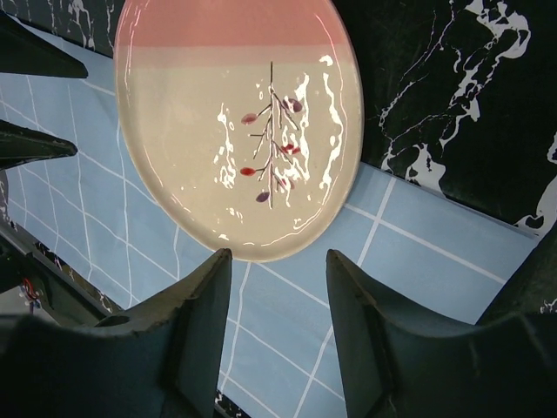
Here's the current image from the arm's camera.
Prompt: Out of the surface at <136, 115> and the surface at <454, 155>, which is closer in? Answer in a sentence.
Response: I'd say the surface at <454, 155>.

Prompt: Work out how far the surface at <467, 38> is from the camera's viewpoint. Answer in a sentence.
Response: It's roughly 15.1cm from the lens.

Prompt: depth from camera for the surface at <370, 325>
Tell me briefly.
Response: Roughly 7.7cm from the viewpoint.

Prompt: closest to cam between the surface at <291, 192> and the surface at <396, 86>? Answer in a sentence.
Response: The surface at <396, 86> is nearer the lens.

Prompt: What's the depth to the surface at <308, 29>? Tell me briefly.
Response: Roughly 17.9cm.

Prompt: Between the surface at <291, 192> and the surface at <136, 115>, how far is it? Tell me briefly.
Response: 15.3cm

